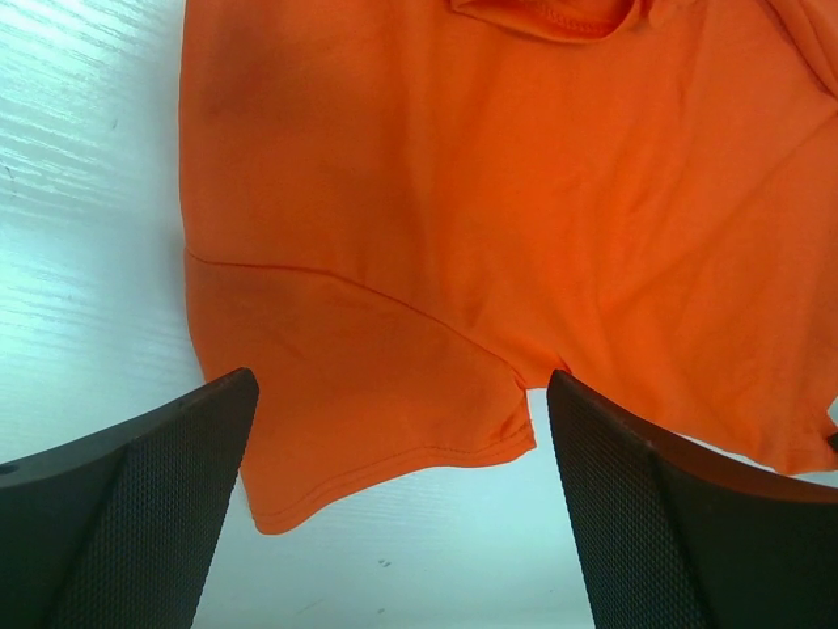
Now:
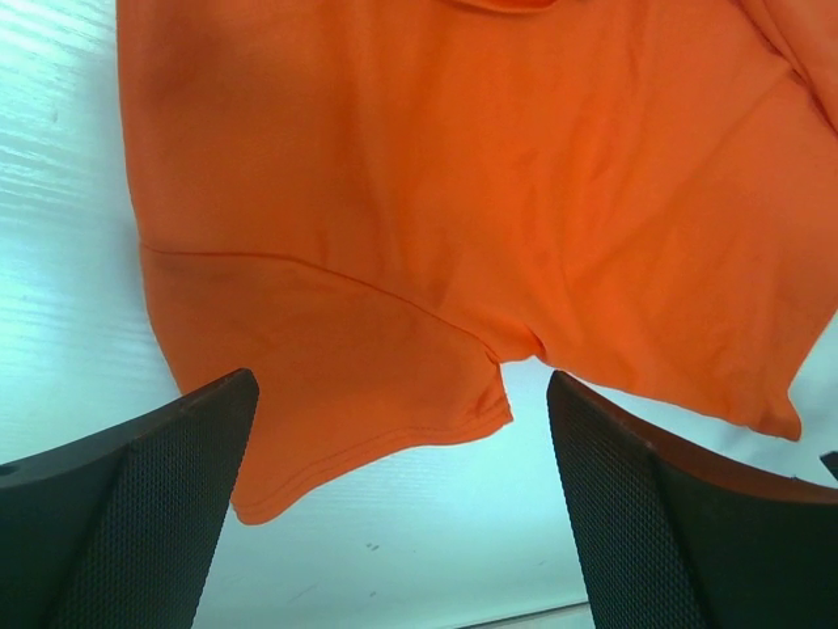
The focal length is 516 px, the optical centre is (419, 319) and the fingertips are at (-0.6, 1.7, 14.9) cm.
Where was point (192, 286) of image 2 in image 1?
[232, 296]
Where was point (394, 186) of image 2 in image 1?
[437, 208]
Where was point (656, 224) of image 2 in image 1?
[693, 258]
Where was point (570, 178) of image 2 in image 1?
[610, 208]
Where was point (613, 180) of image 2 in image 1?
[653, 211]
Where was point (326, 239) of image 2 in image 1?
[366, 257]
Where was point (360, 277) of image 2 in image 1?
[396, 296]
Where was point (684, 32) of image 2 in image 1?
[735, 67]
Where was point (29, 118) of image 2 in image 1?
[90, 124]
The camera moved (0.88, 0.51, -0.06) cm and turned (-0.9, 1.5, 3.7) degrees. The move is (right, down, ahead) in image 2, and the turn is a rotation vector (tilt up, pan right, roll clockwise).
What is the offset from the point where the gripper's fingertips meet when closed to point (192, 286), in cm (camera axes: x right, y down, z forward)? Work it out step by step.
Match in image 1: (232, 296)
Lens distortion: small
Without the rotation = (232, 296) rotated by (0.9, -1.5, -3.7) degrees = (215, 300)
Disparity in x = 215 - 192 = 23 px
Pixels from centre = 215 - 419 = -204 px
Depth = (focal length * move right - pixels from centre * move ahead) / disparity = (516 * 0.88 - (-204) * (-0.06)) / 23 = (454.08 - 12.24) / 23 = 441.84 / 23 = 19.2 cm
Right of the camera = (x - centre x) * depth / focal length = (192 - 419) * 19.2 / 516 = -8.4 cm
Down from the camera = (y - centre y) * depth / focal length = (286 - 319) * 19.2 / 516 = -1.2 cm
From the fingertips = (right, down, depth) - fingertips = (-8.4, -1.2, 19.2) - (-0.6, 1.7, 14.9) = (-7.8, -2.9, 4.3) cm
Between the fingers? no
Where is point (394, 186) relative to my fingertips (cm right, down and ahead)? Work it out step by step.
Match in image 1: (437, 208)
Lens distortion: small
Without the rotation = (437, 208) rotated by (0.9, -1.5, -3.7) degrees = (416, 199)
Disparity in x = 416 - 394 = 22 px
Pixels from centre = 416 - 419 = -3 px
Depth = (focal length * move right - pixels from centre * move ahead) / disparity = (516 * 0.88 - (-3) * (-0.06)) / 22 = (454.08 - 0.18) / 22 = 453.9 / 22 = 20.6 cm
Right of the camera = (x - centre x) * depth / focal length = (394 - 419) * 20.6 / 516 = -1.0 cm
Down from the camera = (y - centre y) * depth / focal length = (186 - 319) * 20.6 / 516 = -5.3 cm
From the fingertips = (right, down, depth) - fingertips = (-1.0, -5.3, 20.6) - (-0.6, 1.7, 14.9) = (-0.4, -7.0, 5.7) cm
Between the fingers? no
